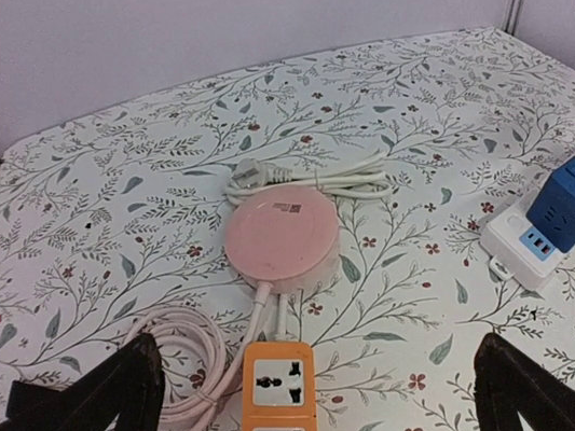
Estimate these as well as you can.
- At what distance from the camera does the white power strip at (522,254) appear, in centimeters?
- 29.3 centimeters
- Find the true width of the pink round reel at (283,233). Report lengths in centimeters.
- 9.7 centimeters
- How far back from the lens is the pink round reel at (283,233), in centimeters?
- 30.5 centimeters
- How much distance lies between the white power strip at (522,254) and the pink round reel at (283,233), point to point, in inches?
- 8.5 inches
